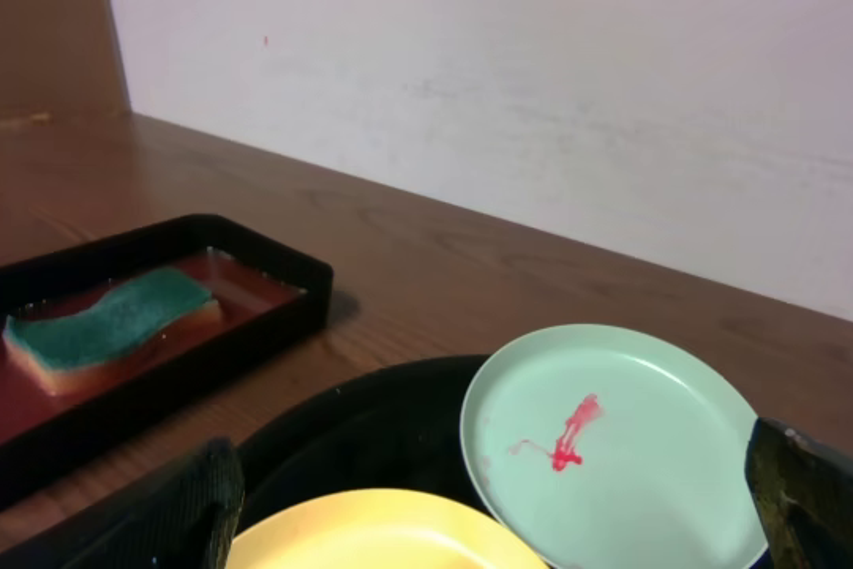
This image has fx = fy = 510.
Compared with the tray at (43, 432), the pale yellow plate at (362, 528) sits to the right in the photo.
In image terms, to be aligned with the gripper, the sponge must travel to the right.
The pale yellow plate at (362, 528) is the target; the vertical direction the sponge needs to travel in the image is down.
